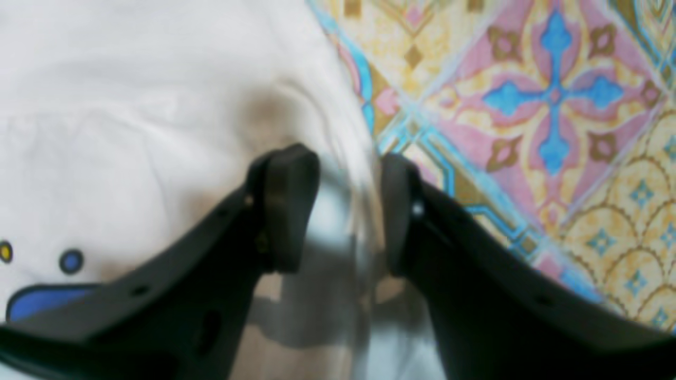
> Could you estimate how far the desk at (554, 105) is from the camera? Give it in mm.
129 mm
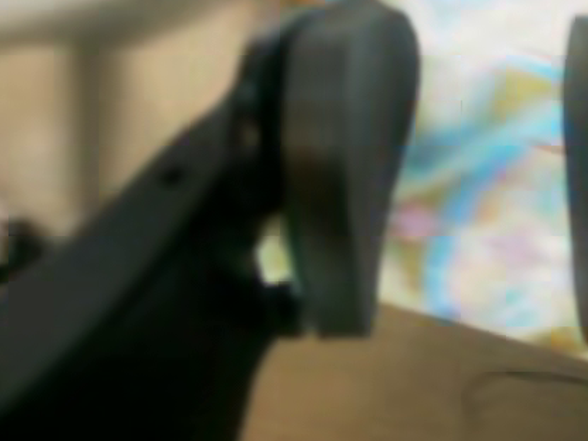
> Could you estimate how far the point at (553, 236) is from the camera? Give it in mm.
204 mm
